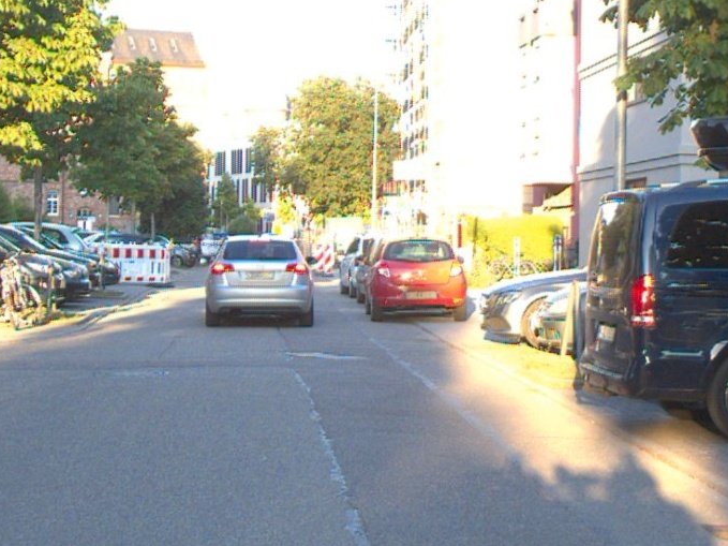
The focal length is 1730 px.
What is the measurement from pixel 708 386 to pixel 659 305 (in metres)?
0.69

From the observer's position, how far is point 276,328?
28745 mm

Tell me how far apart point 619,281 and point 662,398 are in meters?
1.04

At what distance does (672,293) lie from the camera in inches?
509

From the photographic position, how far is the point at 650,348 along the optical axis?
42.6 ft

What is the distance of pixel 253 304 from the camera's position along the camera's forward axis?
26884mm

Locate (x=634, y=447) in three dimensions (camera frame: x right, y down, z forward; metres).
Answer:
(2.08, 1.28, 13.35)

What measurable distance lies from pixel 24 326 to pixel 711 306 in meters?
16.0

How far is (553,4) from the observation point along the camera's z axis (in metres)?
73.1

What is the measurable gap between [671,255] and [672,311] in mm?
402

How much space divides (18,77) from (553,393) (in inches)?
520

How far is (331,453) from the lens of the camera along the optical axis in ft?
40.4

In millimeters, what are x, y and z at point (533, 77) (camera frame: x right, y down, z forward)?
(7006, -7701, 71376)

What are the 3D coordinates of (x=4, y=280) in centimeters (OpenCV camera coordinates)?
(-558, 11, 2708)

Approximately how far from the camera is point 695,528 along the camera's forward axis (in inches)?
378

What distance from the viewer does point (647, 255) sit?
13.1m

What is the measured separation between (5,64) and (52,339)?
16.7 feet

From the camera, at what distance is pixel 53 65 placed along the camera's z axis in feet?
92.2
